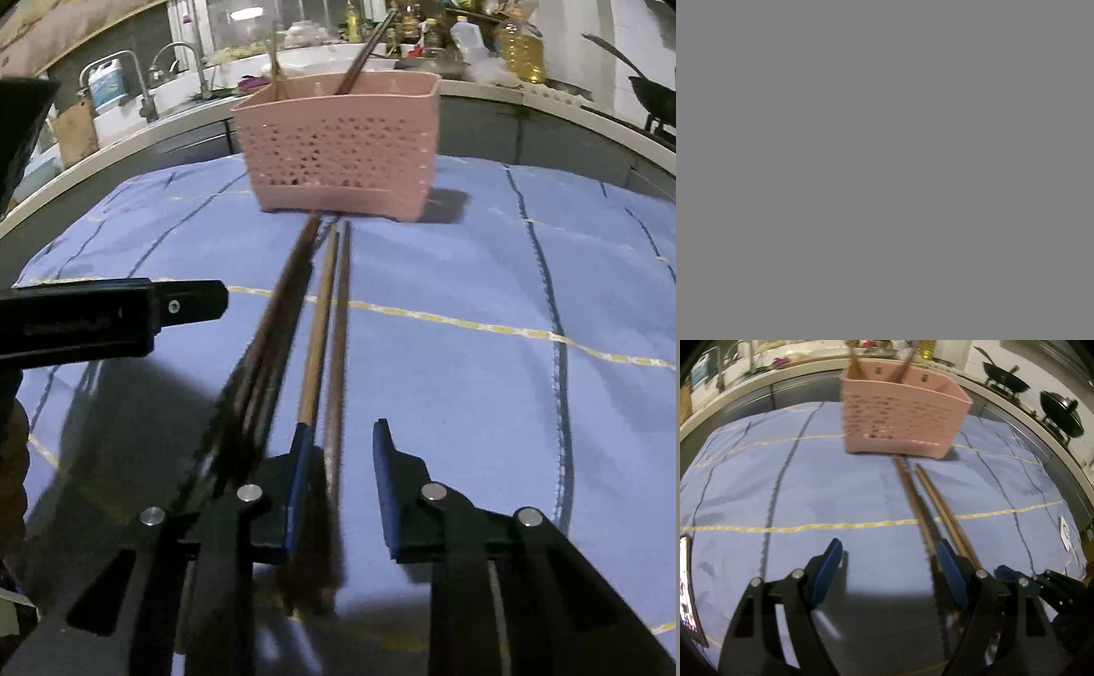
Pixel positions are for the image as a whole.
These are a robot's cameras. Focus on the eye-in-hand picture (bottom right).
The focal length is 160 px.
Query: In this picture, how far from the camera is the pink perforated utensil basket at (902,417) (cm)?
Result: I'd estimate 17.2 centimeters.
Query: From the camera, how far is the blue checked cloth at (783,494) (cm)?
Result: The depth is 15.3 centimeters.
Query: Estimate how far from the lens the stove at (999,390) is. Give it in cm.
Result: Its depth is about 56.8 centimeters.
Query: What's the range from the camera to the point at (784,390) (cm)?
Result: The point at (784,390) sits about 36.0 centimeters away.
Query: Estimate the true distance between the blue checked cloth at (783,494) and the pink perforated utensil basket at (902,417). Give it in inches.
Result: Roughly 6.5 inches in a straight line.
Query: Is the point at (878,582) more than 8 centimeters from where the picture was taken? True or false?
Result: true
